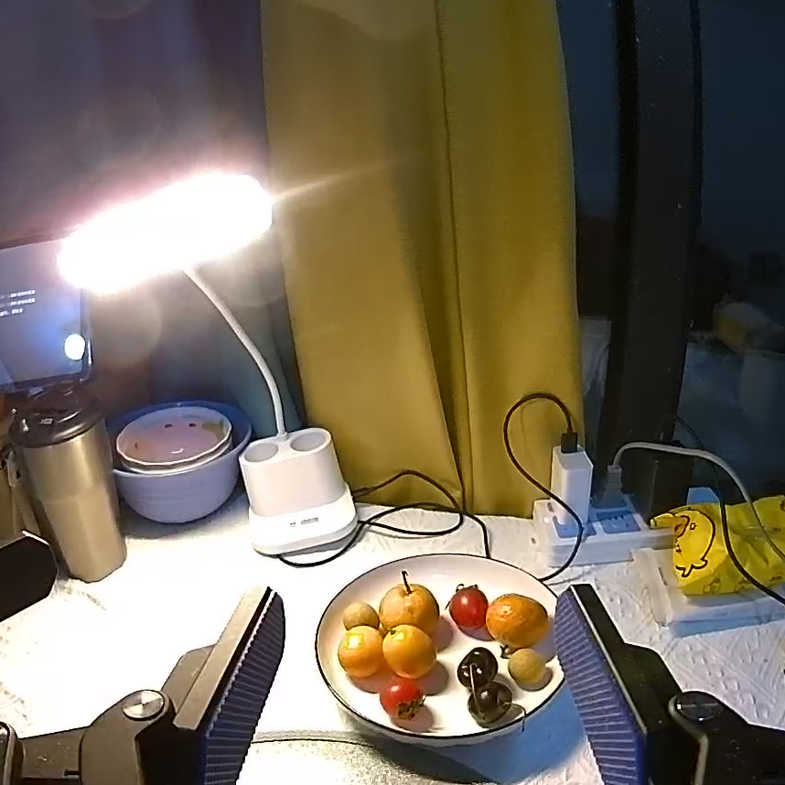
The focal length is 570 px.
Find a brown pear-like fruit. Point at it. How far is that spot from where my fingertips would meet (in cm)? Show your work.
Where the fingertips would meet: pixel (423, 603), depth ≈ 12.9 cm
Brown pear-like fruit: pixel (407, 604), depth ≈ 37.7 cm
Ahead = object depth − fingertip depth = 37.7 − 12.9 = 24.8 cm
Right of the fingertips ≈ -0.9 cm
Down from the fingertips ≈ 7.0 cm
Straight-line distance = √(ahead² + right² + down²) = √(24.8² + (-0.9)² + 7.0²) = 25.8 cm
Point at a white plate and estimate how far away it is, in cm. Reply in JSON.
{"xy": [443, 712], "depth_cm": 33.3}
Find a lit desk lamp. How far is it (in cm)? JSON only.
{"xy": [168, 226], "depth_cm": 30.7}
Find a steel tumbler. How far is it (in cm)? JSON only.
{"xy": [71, 478], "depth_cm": 39.1}
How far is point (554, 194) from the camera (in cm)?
35.5
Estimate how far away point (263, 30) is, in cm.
34.8
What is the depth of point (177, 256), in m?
0.34
